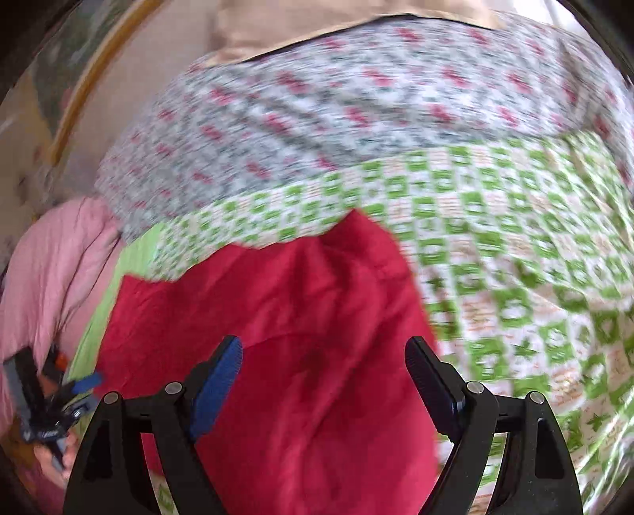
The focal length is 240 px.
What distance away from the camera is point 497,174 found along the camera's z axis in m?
0.291

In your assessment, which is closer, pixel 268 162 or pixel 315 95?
pixel 315 95

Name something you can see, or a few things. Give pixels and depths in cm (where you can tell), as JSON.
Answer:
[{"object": "red jacket", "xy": [297, 337], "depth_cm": 18.1}, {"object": "checked sheet", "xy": [515, 258], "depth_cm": 21.3}, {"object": "pink cloth", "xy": [52, 269]}]

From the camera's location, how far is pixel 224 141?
417 mm

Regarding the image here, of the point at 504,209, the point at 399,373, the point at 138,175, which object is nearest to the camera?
the point at 399,373

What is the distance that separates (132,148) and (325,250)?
607 millimetres

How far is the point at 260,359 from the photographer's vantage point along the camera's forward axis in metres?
0.172

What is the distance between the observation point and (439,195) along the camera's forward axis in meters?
0.327

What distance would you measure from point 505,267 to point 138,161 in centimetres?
77.4

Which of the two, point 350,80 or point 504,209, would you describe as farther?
point 350,80

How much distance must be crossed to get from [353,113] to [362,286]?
1.051 ft

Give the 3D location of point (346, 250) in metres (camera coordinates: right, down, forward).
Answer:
(0.025, -0.020, 0.242)

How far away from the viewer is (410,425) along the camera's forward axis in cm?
11.4

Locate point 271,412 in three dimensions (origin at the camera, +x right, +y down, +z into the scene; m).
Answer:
(-0.033, 0.095, 0.142)

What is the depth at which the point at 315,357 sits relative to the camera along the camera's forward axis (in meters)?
0.166

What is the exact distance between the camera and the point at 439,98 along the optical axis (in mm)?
300

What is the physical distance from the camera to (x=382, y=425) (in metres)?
0.119
